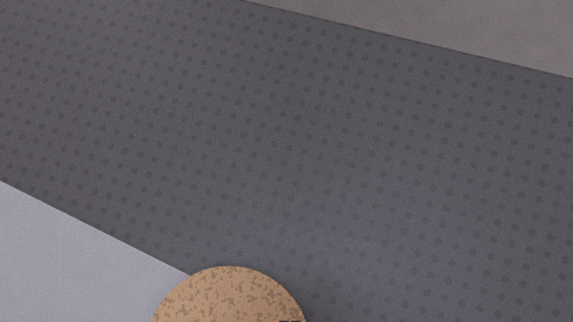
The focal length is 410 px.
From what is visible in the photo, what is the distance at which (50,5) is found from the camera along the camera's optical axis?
0.968ft

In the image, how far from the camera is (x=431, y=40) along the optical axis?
0.76 m

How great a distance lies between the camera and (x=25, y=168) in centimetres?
27.4

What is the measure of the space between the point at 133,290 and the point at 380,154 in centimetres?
17.8

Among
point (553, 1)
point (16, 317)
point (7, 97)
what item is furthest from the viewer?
point (553, 1)

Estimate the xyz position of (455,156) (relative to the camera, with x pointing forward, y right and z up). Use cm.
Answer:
(25.8, 10.7, 0.3)

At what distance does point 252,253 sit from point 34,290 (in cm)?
14.1

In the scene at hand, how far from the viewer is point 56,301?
0.26 meters

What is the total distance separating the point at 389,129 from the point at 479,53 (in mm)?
594

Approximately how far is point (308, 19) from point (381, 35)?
0.05 m

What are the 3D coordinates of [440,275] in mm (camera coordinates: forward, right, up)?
(245, 93, -69)

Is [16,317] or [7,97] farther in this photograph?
[7,97]

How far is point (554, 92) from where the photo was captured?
0.857 feet

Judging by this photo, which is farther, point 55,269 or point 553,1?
point 553,1

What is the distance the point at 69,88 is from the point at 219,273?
166mm

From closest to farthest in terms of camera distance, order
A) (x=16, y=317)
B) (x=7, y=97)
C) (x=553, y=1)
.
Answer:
(x=16, y=317) < (x=7, y=97) < (x=553, y=1)

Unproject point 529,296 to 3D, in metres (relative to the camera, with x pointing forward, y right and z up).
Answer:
(0.240, 0.144, -0.080)

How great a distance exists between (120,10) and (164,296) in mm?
201

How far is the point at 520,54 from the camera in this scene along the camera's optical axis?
2.347 feet

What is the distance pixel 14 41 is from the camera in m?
0.29

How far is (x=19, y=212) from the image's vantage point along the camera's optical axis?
267mm

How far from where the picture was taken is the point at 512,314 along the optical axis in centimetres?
23.9
